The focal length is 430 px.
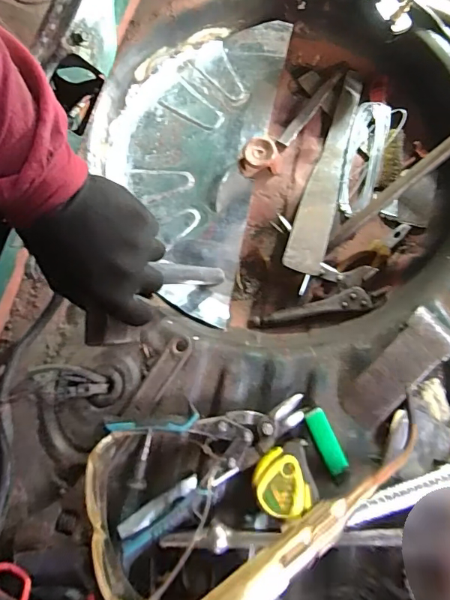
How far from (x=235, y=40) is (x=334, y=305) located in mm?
538

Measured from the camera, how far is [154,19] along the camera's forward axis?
2.156 ft

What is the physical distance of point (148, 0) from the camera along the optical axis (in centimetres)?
65.3

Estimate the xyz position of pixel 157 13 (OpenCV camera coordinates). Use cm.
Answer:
(-11.7, -49.3, 65.2)

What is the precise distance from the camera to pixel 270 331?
719mm

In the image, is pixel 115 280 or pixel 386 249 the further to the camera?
pixel 386 249

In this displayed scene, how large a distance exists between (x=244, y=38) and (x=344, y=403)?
663mm

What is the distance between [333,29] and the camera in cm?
70.4

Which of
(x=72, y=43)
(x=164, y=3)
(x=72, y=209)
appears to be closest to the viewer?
(x=72, y=209)

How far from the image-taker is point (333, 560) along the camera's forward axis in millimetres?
578

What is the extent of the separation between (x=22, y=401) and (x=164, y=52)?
597mm

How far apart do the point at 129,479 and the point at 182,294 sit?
0.257 meters

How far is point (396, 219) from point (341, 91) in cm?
26.6

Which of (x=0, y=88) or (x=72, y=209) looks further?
(x=72, y=209)

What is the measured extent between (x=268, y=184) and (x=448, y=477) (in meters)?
0.476

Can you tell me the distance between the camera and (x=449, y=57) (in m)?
0.599

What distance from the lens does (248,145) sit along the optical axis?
2.271 feet

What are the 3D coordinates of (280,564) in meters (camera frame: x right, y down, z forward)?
(0.046, 0.184, 0.382)

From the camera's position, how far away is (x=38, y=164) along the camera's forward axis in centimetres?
31.7

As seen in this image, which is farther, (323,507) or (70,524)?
(70,524)

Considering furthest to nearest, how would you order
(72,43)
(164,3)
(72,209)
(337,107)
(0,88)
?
(337,107), (164,3), (72,43), (72,209), (0,88)

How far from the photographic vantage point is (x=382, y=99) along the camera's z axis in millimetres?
711

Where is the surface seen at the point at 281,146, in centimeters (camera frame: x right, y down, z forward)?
(10.3, -27.9, 71.7)
